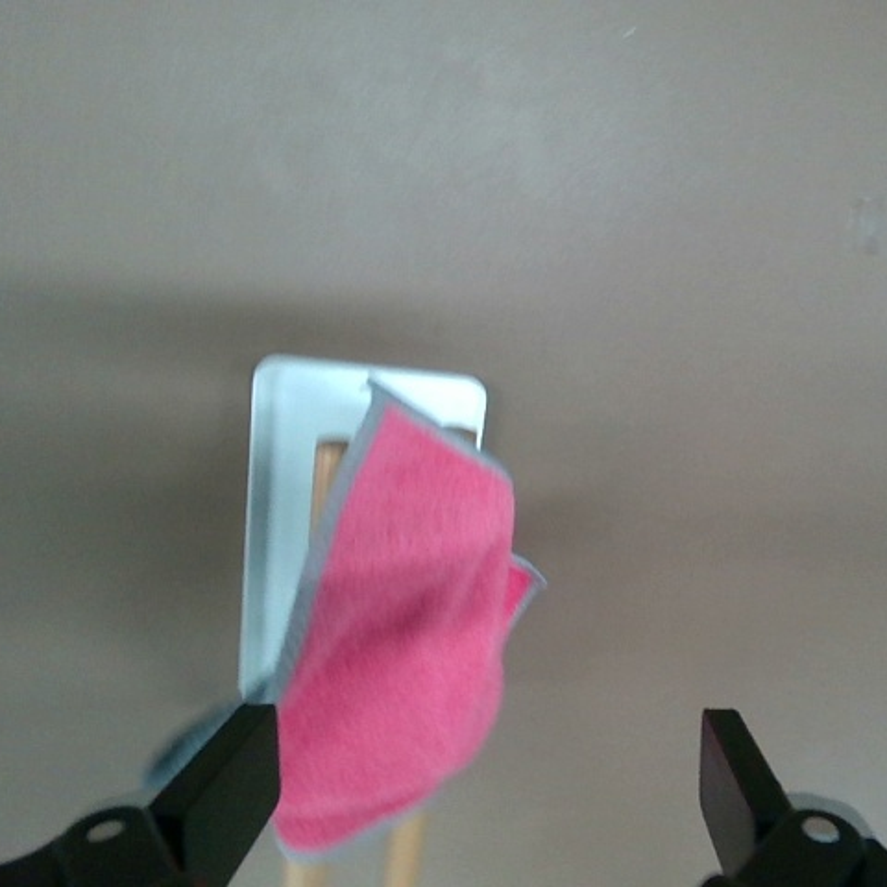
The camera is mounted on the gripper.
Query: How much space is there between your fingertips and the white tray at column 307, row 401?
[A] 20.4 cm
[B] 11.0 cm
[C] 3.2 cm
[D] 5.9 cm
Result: [A] 20.4 cm
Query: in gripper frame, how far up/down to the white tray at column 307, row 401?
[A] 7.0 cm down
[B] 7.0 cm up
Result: [B] 7.0 cm up
